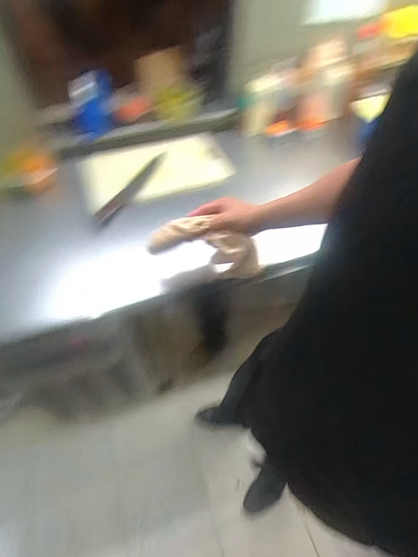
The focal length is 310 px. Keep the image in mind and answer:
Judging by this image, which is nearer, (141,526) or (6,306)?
(6,306)

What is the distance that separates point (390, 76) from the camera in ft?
3.348

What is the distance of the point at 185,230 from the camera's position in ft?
1.906

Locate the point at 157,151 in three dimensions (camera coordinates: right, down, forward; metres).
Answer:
(-0.160, -0.396, 0.955)

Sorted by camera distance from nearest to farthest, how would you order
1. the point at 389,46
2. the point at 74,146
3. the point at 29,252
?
the point at 29,252
the point at 74,146
the point at 389,46

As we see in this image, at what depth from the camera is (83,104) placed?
37.47 inches

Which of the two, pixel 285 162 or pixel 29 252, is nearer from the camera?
pixel 29 252

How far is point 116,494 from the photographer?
1066mm

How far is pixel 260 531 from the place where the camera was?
3.234 feet

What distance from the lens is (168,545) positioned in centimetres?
96.6

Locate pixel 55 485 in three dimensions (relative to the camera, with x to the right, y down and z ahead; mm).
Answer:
(-544, 734, 1083)

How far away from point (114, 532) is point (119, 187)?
1.147 metres

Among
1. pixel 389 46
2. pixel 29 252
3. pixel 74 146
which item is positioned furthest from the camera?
pixel 389 46

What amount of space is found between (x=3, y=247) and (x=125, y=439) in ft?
2.647

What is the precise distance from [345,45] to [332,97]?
143 millimetres

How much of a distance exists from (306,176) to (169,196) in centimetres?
55.0

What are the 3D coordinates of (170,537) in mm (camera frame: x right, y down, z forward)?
(-125, 831, 981)

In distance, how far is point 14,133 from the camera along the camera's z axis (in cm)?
86.5

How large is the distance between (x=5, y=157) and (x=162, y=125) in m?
0.446

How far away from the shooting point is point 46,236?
0.827 m

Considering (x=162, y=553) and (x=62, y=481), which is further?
(x=62, y=481)

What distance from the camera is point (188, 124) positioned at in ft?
3.193

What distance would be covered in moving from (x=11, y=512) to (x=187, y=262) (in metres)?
1.031
